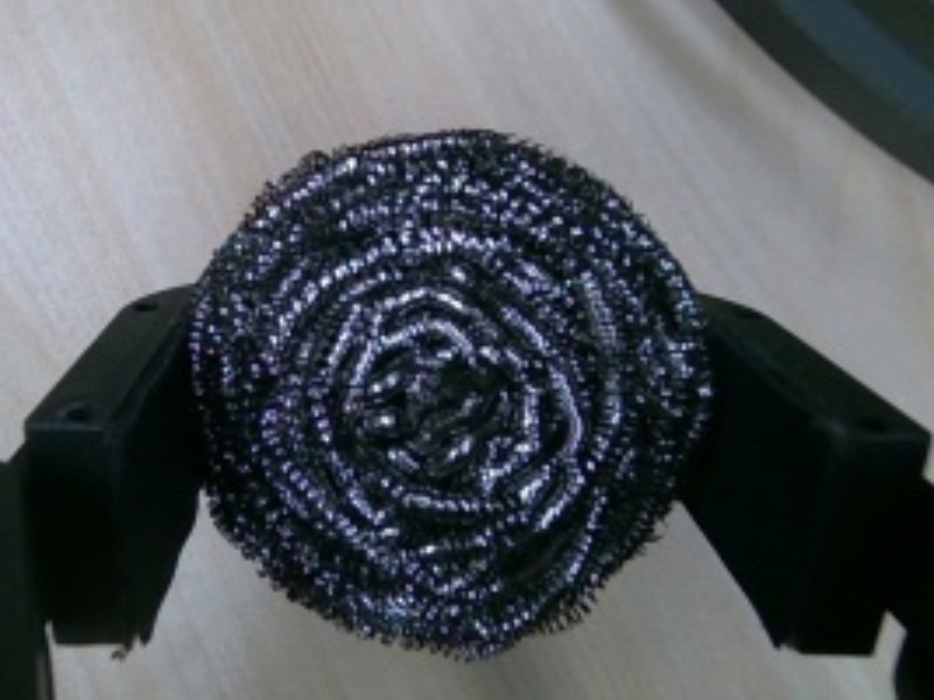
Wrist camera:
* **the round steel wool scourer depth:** 0.077 meters
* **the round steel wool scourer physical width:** 0.056 meters
